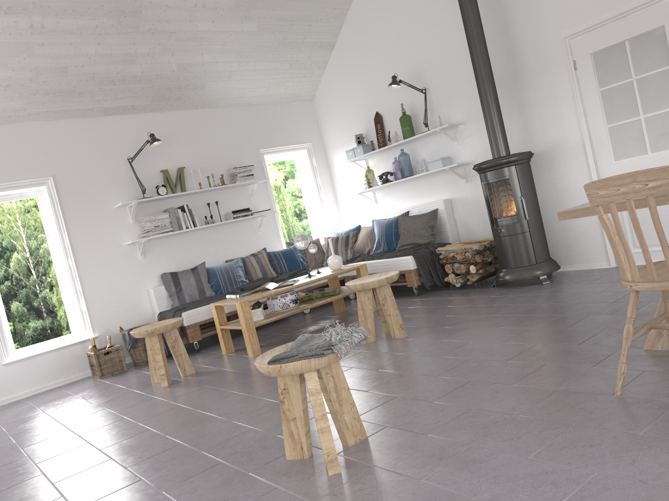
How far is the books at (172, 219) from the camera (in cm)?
646.6
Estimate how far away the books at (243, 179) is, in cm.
704.9
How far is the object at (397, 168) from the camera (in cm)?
675.7
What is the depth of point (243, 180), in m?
7.036
